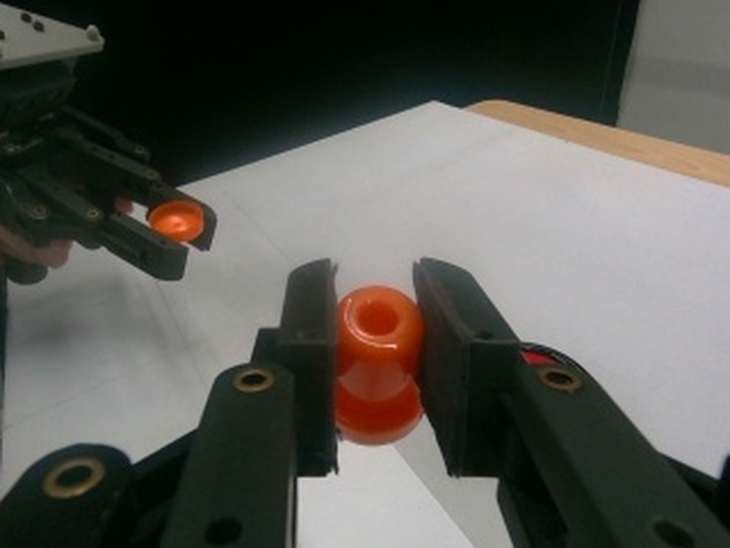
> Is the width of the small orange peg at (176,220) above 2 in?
No
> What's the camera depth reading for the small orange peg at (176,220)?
9.7 in
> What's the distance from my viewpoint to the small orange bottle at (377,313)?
3.4 in
